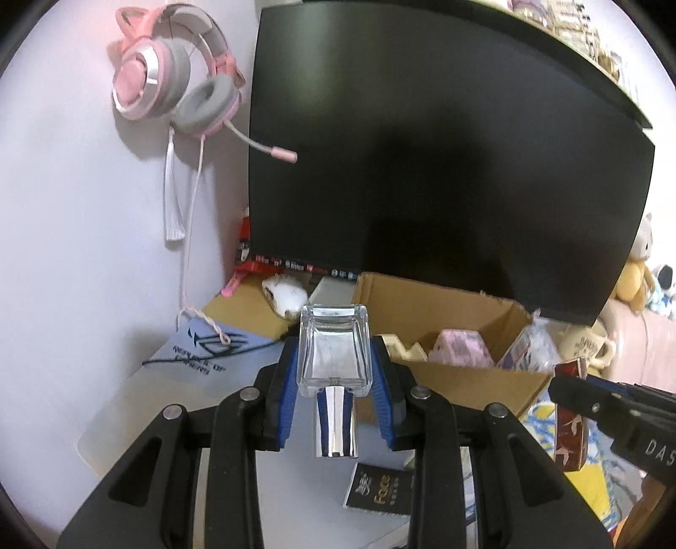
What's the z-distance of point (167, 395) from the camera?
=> approx. 23.6 centimeters
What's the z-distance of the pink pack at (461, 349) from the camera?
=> approx. 29.9 centimeters
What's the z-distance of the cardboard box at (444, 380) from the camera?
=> approx. 19.5 centimeters
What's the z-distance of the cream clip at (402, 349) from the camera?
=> approx. 31.7 centimeters
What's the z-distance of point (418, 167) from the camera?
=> approx. 25.9 centimeters
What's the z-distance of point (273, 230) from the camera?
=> approx. 33.7 centimeters
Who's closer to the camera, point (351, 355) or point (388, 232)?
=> point (351, 355)
